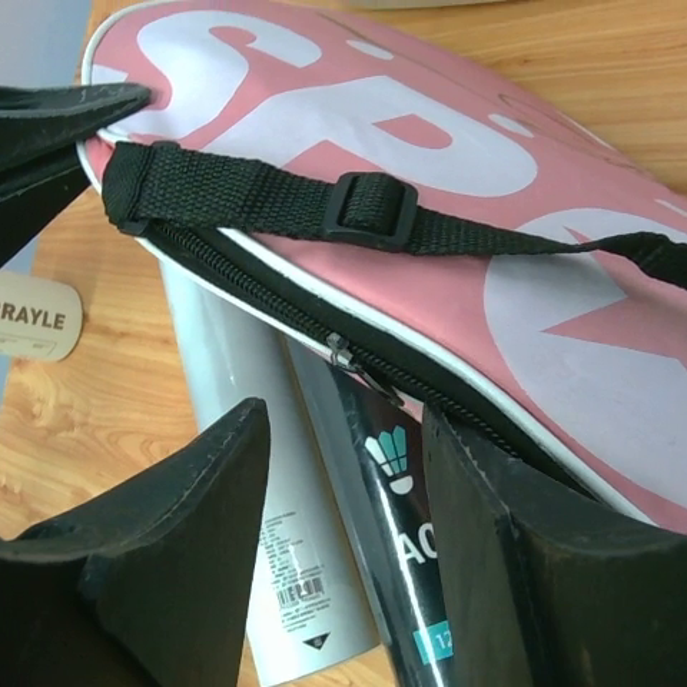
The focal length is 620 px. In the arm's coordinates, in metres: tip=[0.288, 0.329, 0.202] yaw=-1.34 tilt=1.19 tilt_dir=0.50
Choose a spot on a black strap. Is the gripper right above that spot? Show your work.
Black strap: pixel (189, 189)
Where the gripper would land: (558, 447)
Offset right in the picture: about -0.023 m
Offset up in the picture: about 0.055 m
Picture right, in the arm's axes = (cos(yaw), sin(yaw)) = (cos(-1.34), sin(-1.34)) = (0.229, -0.973)
Picture up, in the arm's axes = (-sin(yaw), cos(yaw)) = (0.973, 0.229)
Move = offset right * picture right + offset up * picture up = -0.023 * (0.229, -0.973) + 0.055 * (0.973, 0.229) = (0.048, 0.035) m
Target = tip + move = (0.288, 0.329) + (0.048, 0.035) = (0.336, 0.364) m
Length of the move = sqrt(0.048^2 + 0.035^2) = 0.059 m
Lined up (within 0.02 m)? 0.059 >= 0.02, so no
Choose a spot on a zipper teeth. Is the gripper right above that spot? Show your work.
Zipper teeth: pixel (181, 236)
Where the gripper would land: (558, 447)
Offset right in the picture: about -0.029 m
Offset up in the picture: about 0.045 m
Picture right, in the arm's axes = (cos(yaw), sin(yaw)) = (cos(-1.34), sin(-1.34)) = (0.229, -0.973)
Picture up, in the arm's axes = (-sin(yaw), cos(yaw)) = (0.973, 0.229)
Move = offset right * picture right + offset up * picture up = -0.029 * (0.229, -0.973) + 0.045 * (0.973, 0.229) = (0.037, 0.039) m
Target = tip + move = (0.288, 0.329) + (0.037, 0.039) = (0.325, 0.368) m
Length of the move = sqrt(0.037^2 + 0.039^2) = 0.054 m
Lined up (within 0.02 m)? 0.054 >= 0.02, so no
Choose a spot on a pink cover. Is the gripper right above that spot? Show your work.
Pink cover: pixel (683, 401)
Where the gripper would land: (558, 447)
Offset right in the picture: about 0.072 m
Offset up in the picture: about 0.002 m
Picture right, in the arm's axes = (cos(yaw), sin(yaw)) = (cos(-1.34), sin(-1.34)) = (0.229, -0.973)
Picture up, in the arm's axes = (-sin(yaw), cos(yaw)) = (0.973, 0.229)
Move = offset right * picture right + offset up * picture up = 0.072 * (0.229, -0.973) + 0.002 * (0.973, 0.229) = (0.018, -0.070) m
Target = tip + move = (0.288, 0.329) + (0.018, -0.070) = (0.306, 0.259) m
Length of the move = sqrt(0.018^2 + (-0.070)^2) = 0.072 m
Lined up (within 0.02 m)? 0.072 >= 0.02, so no
